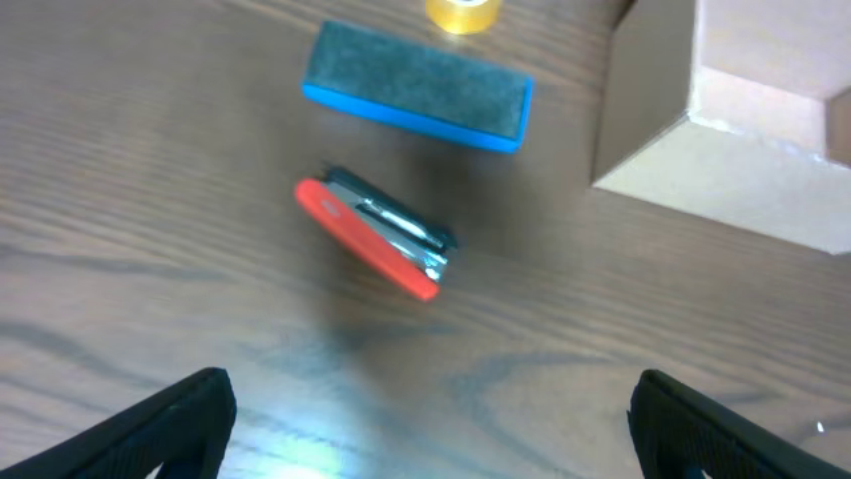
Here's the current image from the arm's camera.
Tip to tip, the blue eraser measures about 14.4 cm.
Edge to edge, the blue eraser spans 5.5 cm.
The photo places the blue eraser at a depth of 27.6 cm.
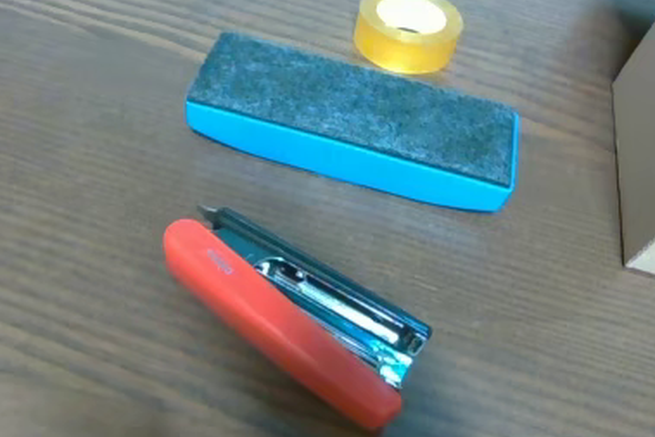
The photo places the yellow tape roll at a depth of 30.2 cm.
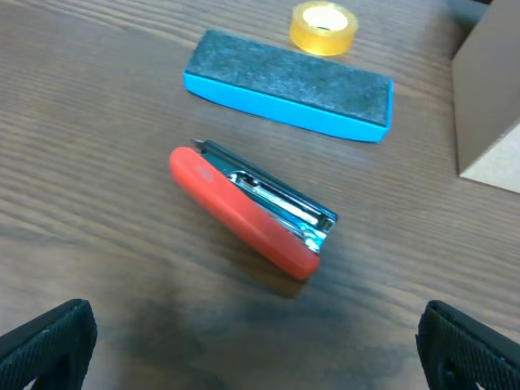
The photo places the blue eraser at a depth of 24.0 cm.
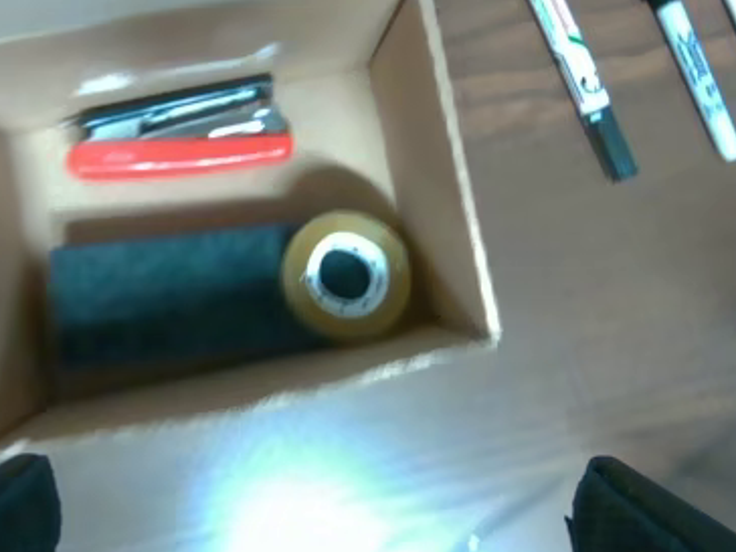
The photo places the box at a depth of 23.1 cm.
